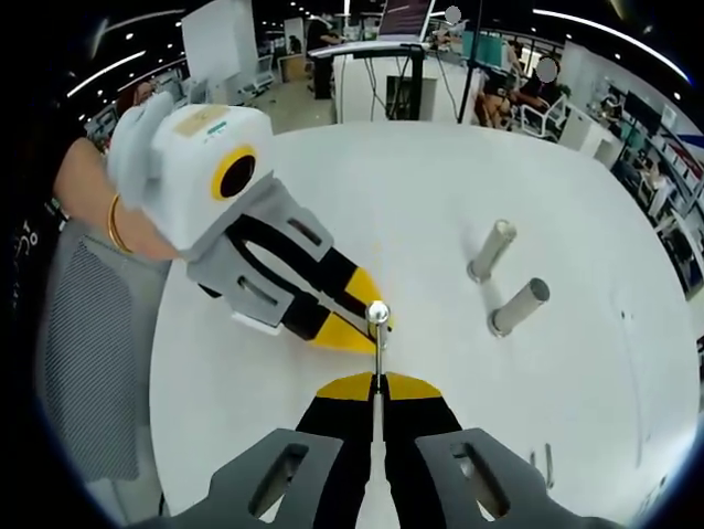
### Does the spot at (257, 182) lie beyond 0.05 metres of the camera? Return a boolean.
True

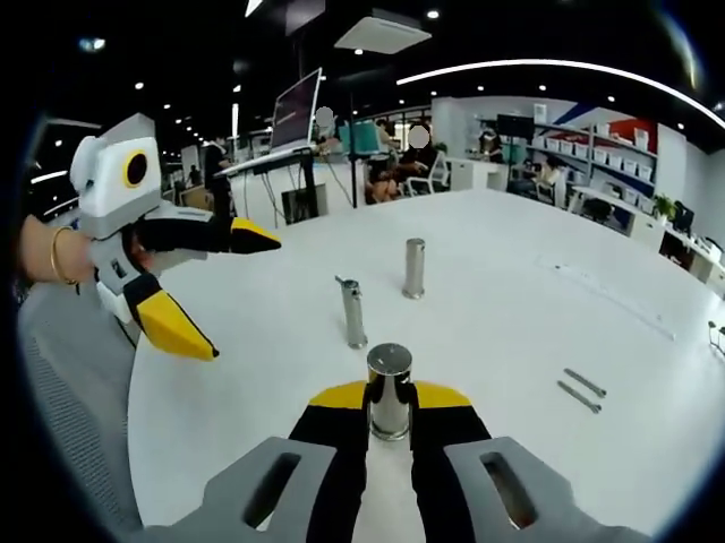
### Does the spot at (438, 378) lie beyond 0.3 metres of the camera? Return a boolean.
False

